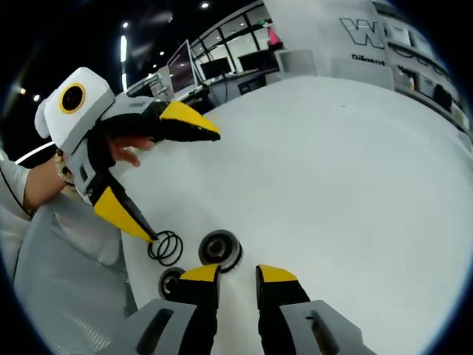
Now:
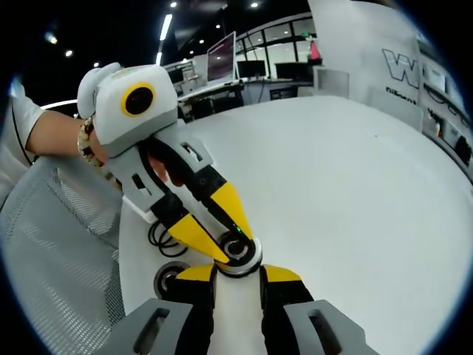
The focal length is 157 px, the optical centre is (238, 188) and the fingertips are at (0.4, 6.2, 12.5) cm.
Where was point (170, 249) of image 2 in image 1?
[167, 259]
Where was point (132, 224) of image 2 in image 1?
[134, 248]
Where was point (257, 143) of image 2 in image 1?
[228, 144]
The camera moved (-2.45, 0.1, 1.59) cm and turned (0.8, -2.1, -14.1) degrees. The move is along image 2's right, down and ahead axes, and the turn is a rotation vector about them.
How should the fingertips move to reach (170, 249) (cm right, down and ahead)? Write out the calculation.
Same point in image 1: (167, 259)
Lens distortion: too large to triangulate
Depth by eye ≈ 14.8 cm
Right of the camera ≈ -7.3 cm
Down from the camera ≈ 6.6 cm
From the fingertips = (right, down, depth) − fingertips = (-7.3, 6.6, 14.8) − (0.4, 6.2, 12.5) = (-7.7, 0.4, 2.3) cm
Would the fingertips close on that exact spot? no
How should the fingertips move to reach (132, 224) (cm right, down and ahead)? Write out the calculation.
Same point in image 1: (134, 248)
Lens distortion: too large to triangulate
Depth by eye ≈ 18.1 cm
Right of the camera ≈ -15.0 cm
Down from the camera ≈ 5.1 cm
From the fingertips = (right, down, depth) − fingertips = (-15.0, 5.1, 18.1) − (0.4, 6.2, 12.5) = (-15.4, -1.1, 5.6) cm
Would the fingertips close on that exact spot? no
